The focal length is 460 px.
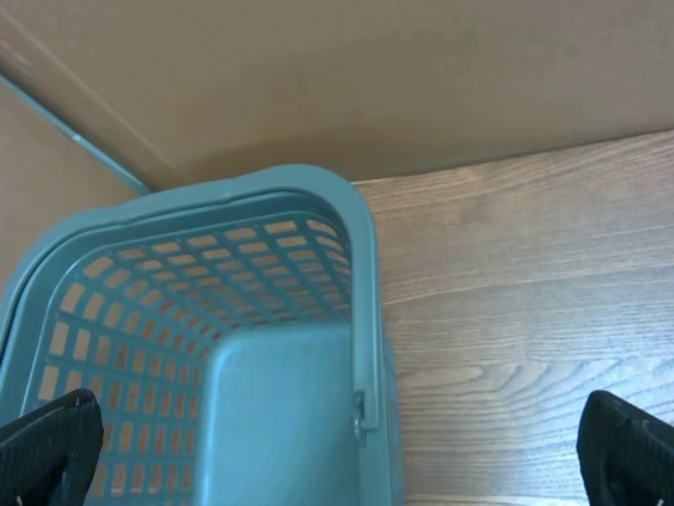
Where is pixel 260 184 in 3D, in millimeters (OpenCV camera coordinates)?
(-54, -48, 321)

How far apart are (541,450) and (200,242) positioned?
379mm

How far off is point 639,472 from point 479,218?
0.515m

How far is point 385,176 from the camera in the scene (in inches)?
24.90

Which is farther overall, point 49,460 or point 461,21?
point 461,21

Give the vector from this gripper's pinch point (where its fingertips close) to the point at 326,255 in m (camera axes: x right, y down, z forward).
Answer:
(-0.007, -0.032, 0.281)

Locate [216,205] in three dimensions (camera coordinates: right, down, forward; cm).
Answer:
(-8.9, -3.5, 33.6)

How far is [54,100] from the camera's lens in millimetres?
582

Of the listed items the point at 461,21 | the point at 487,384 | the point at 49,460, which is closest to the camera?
the point at 49,460

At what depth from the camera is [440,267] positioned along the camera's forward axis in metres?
0.553

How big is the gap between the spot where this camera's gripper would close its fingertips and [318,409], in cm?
44.2

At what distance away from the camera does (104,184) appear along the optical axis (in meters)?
0.703

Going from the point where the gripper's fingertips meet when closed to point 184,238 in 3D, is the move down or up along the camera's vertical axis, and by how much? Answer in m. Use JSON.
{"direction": "up", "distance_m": 0.046}

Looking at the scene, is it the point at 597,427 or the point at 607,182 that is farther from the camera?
the point at 607,182

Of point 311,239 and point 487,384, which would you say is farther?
point 487,384

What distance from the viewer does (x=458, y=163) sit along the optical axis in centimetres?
60.0

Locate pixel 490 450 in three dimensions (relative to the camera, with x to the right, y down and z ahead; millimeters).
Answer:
(154, 198, 458)

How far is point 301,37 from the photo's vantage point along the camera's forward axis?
45.8 cm

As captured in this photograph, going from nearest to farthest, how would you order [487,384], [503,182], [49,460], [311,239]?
[49,460]
[311,239]
[487,384]
[503,182]

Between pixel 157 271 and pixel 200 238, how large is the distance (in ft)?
0.256

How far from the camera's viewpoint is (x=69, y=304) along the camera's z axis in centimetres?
41.1

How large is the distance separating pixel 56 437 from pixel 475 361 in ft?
1.542

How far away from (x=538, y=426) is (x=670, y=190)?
0.298 metres

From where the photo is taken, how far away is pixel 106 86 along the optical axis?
0.551 m

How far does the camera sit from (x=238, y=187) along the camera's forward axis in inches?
12.93

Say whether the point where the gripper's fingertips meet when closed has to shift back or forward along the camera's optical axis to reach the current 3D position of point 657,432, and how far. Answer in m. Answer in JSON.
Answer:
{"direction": "back", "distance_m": 0.024}

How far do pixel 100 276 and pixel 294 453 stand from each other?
27.6cm
